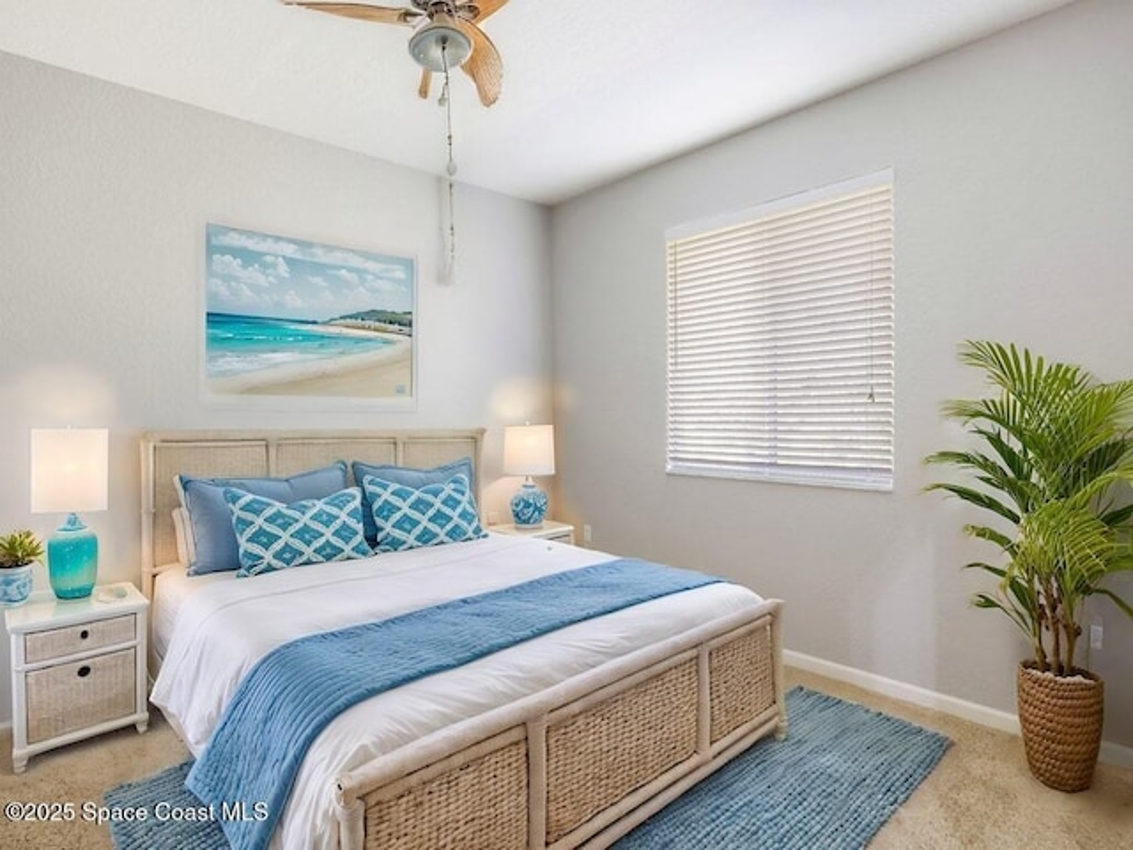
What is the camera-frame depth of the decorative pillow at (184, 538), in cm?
296.3
